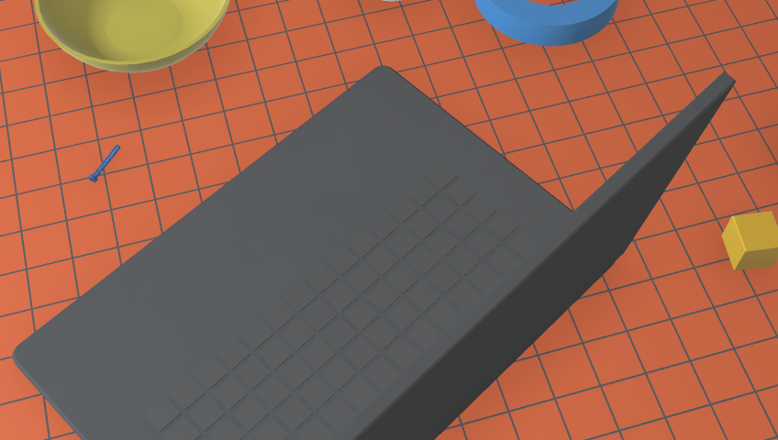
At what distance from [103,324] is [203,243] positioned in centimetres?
8.4

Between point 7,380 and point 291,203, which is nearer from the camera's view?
point 7,380

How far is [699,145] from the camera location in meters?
0.78

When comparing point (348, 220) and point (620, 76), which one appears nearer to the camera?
point (348, 220)

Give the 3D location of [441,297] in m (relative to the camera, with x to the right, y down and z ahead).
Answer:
(0.034, 0.051, 0.706)

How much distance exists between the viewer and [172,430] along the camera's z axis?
0.66 metres

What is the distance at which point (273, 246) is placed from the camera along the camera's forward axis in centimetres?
72.5

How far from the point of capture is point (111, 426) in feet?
2.17

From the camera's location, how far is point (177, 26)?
0.83m

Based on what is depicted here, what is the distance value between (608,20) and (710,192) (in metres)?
0.17

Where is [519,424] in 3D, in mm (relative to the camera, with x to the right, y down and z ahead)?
(81, 128, 674)

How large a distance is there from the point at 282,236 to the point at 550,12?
27.0 cm

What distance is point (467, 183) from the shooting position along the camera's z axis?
751mm

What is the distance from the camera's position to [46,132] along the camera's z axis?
2.582ft

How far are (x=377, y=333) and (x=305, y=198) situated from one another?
11.3cm

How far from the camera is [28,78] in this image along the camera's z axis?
31.98 inches

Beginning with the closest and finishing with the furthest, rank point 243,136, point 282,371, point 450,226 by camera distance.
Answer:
point 282,371 → point 450,226 → point 243,136

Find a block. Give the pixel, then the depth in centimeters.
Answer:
(751, 240), 71.1 centimeters
